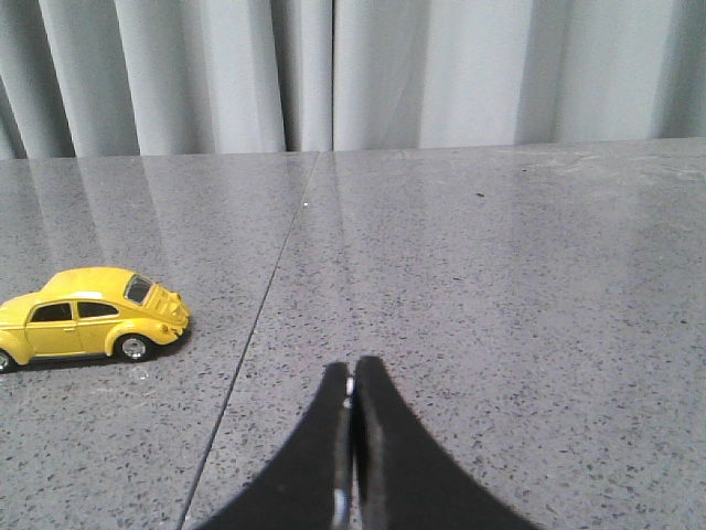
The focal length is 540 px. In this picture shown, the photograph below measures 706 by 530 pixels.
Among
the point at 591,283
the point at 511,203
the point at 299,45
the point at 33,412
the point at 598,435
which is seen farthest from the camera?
the point at 299,45

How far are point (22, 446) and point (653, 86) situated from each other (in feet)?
2.288

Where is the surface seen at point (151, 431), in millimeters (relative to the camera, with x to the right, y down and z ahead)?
(-85, 77, 236)

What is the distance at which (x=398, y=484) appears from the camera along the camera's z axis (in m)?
0.070

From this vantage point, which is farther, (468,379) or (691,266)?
(691,266)

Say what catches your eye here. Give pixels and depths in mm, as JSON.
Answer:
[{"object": "tabletop", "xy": [266, 298], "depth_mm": 339}]

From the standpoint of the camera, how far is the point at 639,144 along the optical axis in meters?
0.647

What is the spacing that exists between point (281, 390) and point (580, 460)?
0.427ft

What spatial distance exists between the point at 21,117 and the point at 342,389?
74.4 cm

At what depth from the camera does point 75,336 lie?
0.908ft

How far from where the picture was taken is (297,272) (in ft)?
1.217

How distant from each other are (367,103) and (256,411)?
493 millimetres

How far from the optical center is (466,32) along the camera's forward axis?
63.3cm

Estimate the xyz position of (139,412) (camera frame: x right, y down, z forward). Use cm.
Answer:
(-9.5, 7.2, 24.7)

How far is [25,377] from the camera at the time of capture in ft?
0.906

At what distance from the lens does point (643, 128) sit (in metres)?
0.663

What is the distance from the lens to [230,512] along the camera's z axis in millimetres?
65

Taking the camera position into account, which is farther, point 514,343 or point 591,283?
point 591,283
